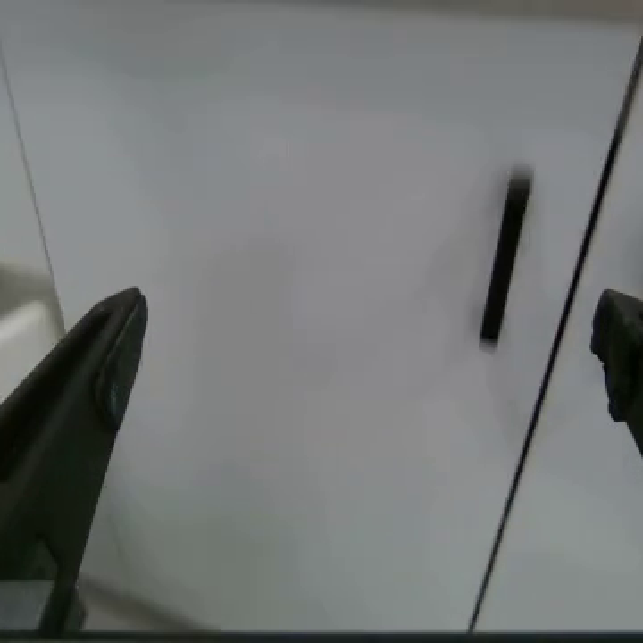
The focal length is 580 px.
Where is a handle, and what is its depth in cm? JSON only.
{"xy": [520, 177], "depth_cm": 31.3}
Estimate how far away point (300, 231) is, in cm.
37.7
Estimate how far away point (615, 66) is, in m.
0.274
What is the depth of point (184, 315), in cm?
45.0
